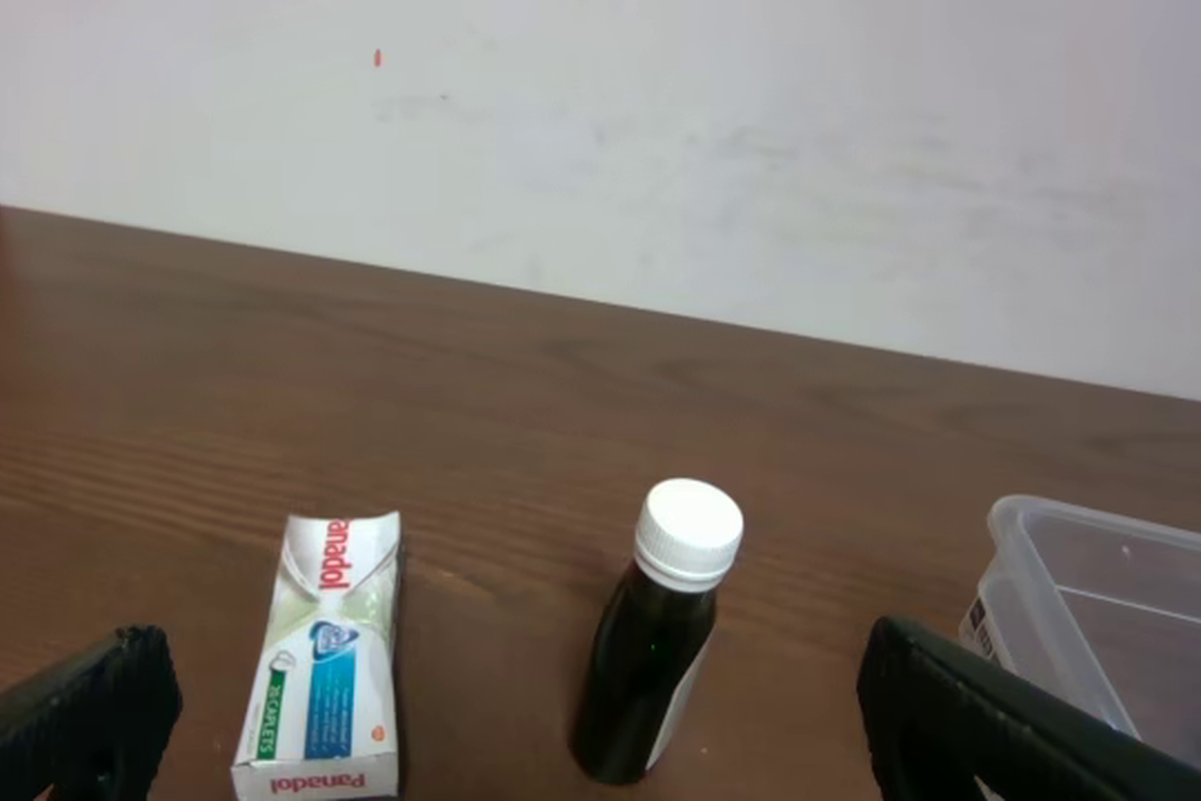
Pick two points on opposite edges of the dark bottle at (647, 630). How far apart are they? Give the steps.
Physical span ≈ 3.4 cm
Edge pixels: (604, 614), (706, 652)
Span in pixels = √((706 − 604)² + (652 − 614)²) = 109 px
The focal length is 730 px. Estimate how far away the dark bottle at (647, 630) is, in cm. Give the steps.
Distance from the camera = focal length × physical span ÷ span in pixels = 730 × 3.4 ÷ 109 = 22.8 cm
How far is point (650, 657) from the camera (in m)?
0.226
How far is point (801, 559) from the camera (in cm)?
37.6
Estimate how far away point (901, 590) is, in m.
0.362
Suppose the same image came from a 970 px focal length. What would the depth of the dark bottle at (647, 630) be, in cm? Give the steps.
Distance from the camera = focal length × physical span ÷ span in pixels = 970 × 3.4 ÷ 109 = 30.3 cm
